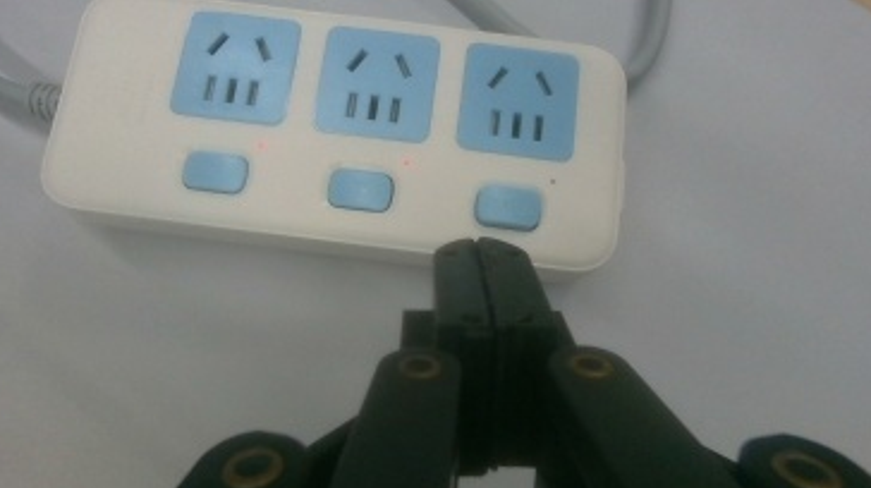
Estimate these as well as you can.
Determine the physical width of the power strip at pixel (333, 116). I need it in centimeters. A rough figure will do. 7 centimeters wide.
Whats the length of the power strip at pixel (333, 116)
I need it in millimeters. It's 166 millimeters long.
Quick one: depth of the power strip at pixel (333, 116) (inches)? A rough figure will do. Somewhere near 6 inches.
